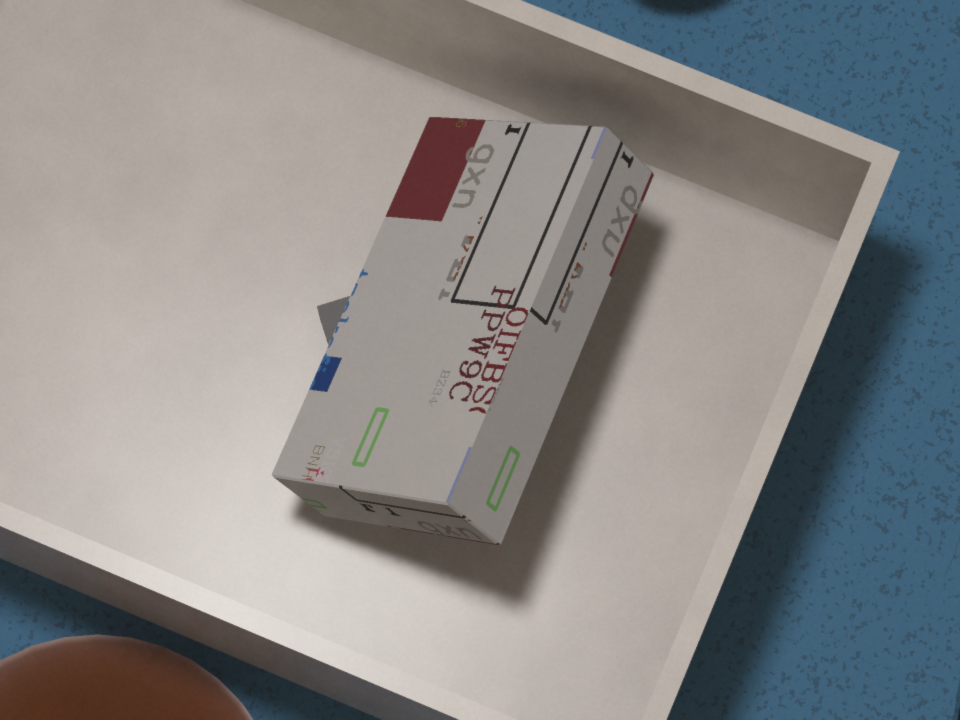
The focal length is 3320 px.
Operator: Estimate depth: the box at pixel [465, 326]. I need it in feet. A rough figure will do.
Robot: 4 feet, roughly.
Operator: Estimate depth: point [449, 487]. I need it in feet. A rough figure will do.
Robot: 4 feet, roughly.
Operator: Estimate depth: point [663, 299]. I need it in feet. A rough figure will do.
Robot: 4 feet, roughly.
